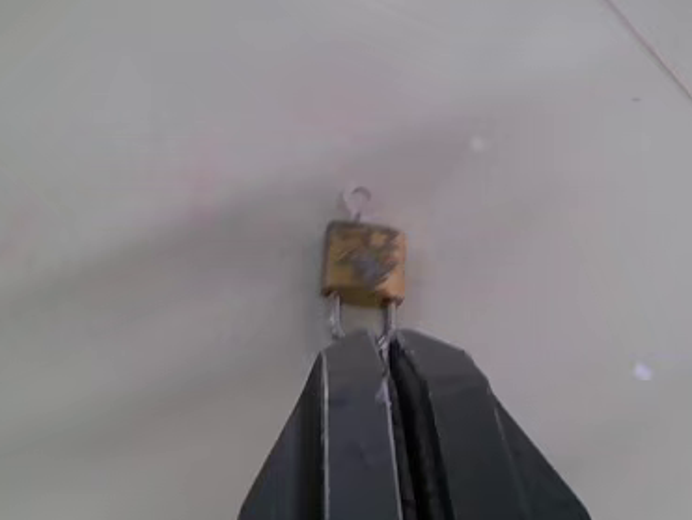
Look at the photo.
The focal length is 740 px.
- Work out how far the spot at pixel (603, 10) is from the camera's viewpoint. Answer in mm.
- 251 mm
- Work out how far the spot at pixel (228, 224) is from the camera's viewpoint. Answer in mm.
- 188 mm
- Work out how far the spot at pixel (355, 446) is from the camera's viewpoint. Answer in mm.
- 67 mm
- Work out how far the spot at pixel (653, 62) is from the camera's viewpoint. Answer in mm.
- 239 mm
